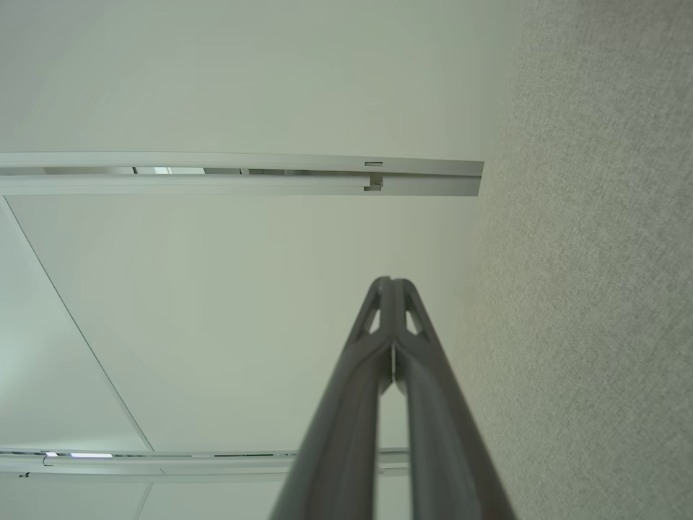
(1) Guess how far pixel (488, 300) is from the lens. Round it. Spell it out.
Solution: thirty-five centimetres
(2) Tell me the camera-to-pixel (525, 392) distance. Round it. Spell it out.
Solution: twenty-six centimetres
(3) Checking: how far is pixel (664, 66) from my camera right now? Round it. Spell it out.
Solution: thirteen centimetres
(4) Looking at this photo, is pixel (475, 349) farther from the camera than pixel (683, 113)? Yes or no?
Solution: yes
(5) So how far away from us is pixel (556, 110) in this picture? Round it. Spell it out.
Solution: twenty-two centimetres
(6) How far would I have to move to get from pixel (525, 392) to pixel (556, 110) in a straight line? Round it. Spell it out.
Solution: twenty centimetres
